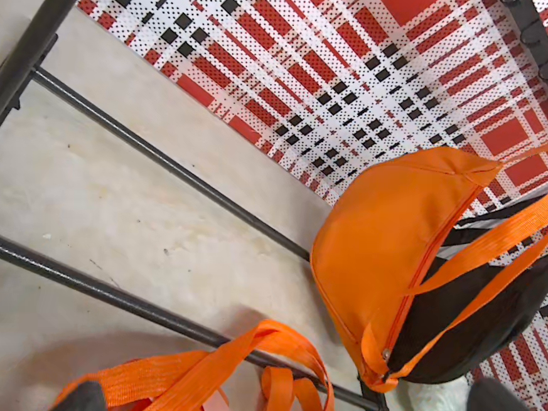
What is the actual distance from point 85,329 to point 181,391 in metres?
0.095

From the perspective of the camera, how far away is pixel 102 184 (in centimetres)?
44.6

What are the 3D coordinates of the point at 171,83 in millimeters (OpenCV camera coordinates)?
(-154, -175, 630)

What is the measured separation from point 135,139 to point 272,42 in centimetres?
27.5

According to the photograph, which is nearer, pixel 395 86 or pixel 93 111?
pixel 93 111

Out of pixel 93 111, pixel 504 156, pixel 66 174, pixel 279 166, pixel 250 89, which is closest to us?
pixel 66 174

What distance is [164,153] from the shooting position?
0.547m

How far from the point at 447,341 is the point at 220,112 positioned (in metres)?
0.482

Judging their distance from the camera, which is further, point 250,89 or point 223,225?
point 250,89

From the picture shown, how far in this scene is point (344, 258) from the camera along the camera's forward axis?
1.827 ft

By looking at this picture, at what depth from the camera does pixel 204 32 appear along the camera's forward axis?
2.061 ft

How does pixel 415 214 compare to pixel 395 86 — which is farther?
pixel 395 86

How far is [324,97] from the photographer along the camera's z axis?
2.382 feet

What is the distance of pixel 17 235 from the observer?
0.356 metres

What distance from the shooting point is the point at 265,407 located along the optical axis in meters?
0.446

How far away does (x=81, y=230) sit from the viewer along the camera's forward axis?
0.402 metres

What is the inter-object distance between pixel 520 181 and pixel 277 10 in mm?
633

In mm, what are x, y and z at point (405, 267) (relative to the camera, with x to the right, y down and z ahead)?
(162, 69, 523)

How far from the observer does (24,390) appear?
313 mm

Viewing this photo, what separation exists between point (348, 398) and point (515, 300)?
0.244m

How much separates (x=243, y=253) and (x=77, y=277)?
242 mm

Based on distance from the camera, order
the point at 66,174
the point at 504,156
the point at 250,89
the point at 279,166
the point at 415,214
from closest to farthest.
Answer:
the point at 66,174 → the point at 415,214 → the point at 250,89 → the point at 279,166 → the point at 504,156

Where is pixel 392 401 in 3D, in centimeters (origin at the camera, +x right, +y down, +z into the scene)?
(18.7, 28.4, 69.1)
